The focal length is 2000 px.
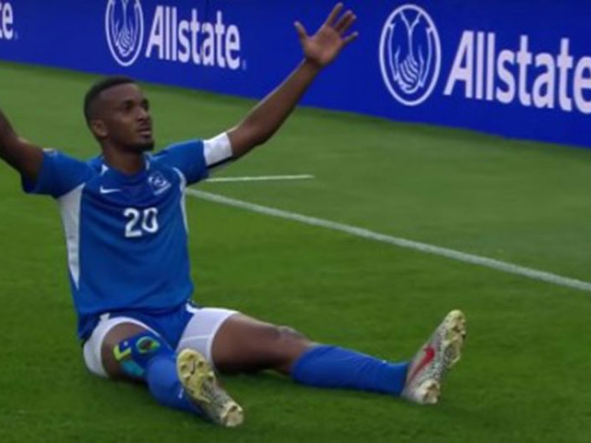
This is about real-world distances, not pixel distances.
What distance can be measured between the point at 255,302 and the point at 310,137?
8.39 m

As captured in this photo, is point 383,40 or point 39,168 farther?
point 383,40

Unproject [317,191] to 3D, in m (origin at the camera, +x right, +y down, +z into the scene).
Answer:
(0.16, -0.22, 14.67)

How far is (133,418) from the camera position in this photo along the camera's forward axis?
7.48 m

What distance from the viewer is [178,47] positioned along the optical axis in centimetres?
2360

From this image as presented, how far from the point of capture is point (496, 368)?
332 inches

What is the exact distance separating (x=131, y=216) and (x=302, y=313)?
2044 mm

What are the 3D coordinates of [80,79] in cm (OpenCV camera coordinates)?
(-270, -180, 2518)

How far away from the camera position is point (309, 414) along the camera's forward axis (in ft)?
24.7

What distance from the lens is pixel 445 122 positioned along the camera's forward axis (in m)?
18.8

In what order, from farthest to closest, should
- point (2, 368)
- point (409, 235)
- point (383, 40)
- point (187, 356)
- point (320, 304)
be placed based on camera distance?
point (383, 40), point (409, 235), point (320, 304), point (2, 368), point (187, 356)

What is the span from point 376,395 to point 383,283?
2.87 meters

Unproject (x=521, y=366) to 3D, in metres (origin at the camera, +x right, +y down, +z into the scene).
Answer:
(0.96, 0.61, 8.48)

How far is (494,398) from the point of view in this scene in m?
7.85

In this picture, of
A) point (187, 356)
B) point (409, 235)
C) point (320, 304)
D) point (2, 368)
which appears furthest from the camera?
point (409, 235)

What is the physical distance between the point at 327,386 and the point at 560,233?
494 cm

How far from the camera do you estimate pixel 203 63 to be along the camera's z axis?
906 inches

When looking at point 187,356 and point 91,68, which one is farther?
point 91,68

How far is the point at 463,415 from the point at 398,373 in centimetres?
33

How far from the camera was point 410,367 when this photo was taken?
764cm

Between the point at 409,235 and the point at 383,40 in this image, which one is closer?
the point at 409,235

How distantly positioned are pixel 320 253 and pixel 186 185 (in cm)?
355

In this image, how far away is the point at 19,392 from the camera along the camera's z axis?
26.1ft
